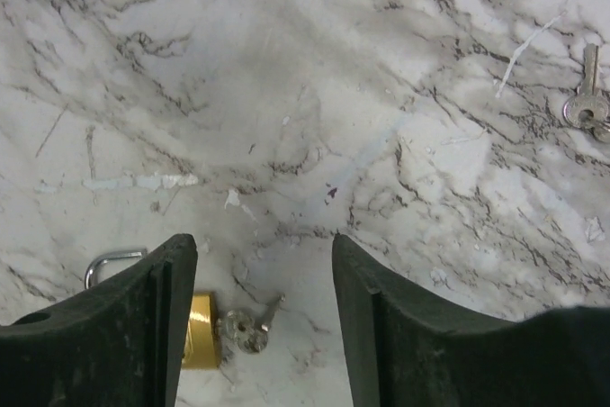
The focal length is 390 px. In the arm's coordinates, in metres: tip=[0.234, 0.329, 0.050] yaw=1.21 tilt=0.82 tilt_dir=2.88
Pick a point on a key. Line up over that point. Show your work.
Key: at (585, 109)
Spot straight below the gripper: (273, 228)
Error right in the image ≈ 0.133 m
Error up in the image ≈ 0.052 m
Image right, in the arm's axes = (cos(yaw), sin(yaw)) = (cos(1.21), sin(1.21)) = (0.353, 0.936)
Image up, in the arm's axes = (-sin(yaw), cos(yaw)) = (-0.936, 0.353)
Move = error right × image right + error up × image up = 0.133 × (0.353, 0.936) + 0.052 × (-0.936, 0.353) = (-0.002, 0.143) m
Target = tip + move = (0.234, 0.329) + (-0.002, 0.143) = (0.232, 0.472) m
Length of the move = √((-0.002)² + 0.143²) = 0.143 m
Lined up to begin with (within 0.02 m)? 0.143 ≥ 0.02, so no
